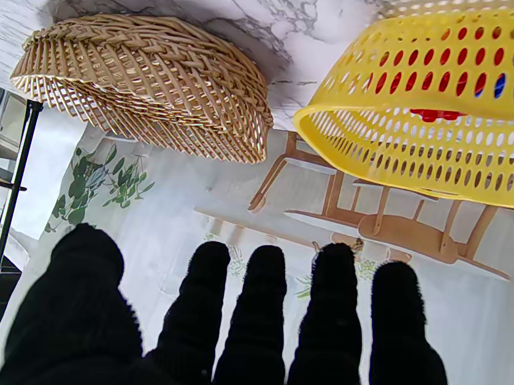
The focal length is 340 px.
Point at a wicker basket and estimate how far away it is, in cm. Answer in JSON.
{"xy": [138, 73], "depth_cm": 24.7}
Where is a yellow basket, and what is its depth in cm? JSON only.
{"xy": [468, 107], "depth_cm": 13.8}
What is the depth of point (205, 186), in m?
0.845
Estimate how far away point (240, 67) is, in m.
0.280
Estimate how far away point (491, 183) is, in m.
0.254
